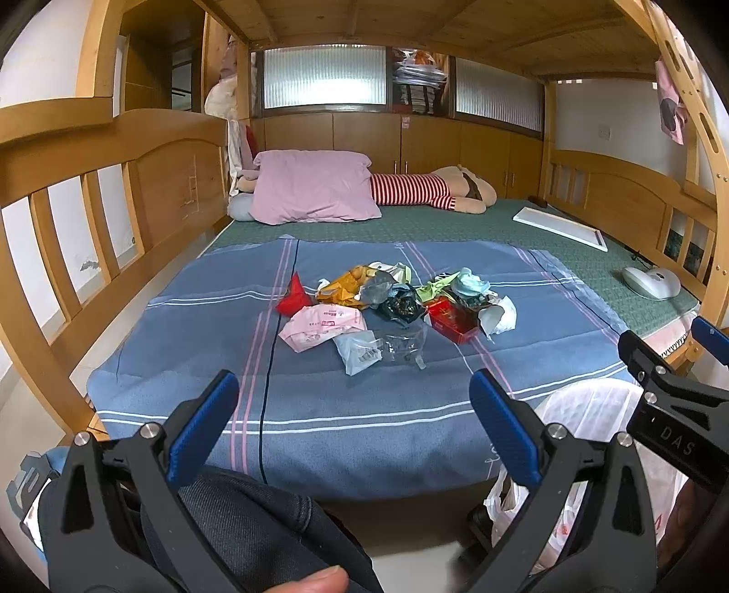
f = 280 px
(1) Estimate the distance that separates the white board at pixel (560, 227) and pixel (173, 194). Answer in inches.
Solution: Around 62.5 inches
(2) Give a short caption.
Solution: Gripper view of litter on a wooden bunk bed
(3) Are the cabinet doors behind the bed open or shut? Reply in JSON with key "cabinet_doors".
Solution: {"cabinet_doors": "shut"}
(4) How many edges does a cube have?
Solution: A cube has 12 edges.
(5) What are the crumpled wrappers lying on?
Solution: The crumpled wrappers are on the blue striped blanket.
